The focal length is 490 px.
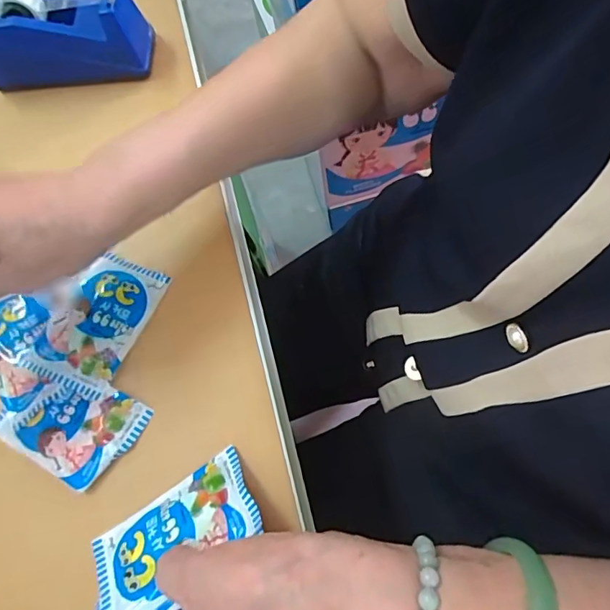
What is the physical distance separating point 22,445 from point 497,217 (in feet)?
1.127

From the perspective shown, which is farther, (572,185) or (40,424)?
(40,424)

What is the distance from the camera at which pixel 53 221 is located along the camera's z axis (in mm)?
268

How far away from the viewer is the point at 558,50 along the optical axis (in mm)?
196

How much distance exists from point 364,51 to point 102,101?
26.7 centimetres

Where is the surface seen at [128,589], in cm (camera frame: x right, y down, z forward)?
(-10.0, 16.2, 29.4)

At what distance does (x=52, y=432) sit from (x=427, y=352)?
10.49 inches

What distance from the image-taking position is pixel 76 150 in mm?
455

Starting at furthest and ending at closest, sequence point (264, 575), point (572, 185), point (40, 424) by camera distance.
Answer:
point (40, 424) > point (264, 575) > point (572, 185)

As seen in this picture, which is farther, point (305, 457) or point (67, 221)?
point (305, 457)

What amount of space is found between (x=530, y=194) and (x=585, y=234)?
1.24 inches

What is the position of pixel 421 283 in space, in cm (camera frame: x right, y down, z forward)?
(8.6, -1.7, 35.5)

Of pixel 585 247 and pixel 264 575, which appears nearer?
pixel 585 247

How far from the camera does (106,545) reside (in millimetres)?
321

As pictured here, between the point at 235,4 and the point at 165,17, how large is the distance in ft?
2.921

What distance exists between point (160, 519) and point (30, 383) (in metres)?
0.140

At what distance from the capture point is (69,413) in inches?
13.95

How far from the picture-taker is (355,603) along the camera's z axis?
0.232 meters

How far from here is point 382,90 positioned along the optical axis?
35.3cm

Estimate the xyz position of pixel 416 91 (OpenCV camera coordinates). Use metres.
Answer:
(0.082, -0.157, 0.346)

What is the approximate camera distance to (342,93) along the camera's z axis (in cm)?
33.9

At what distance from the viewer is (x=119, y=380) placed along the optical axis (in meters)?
0.359

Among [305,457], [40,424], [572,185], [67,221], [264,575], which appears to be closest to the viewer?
[572,185]
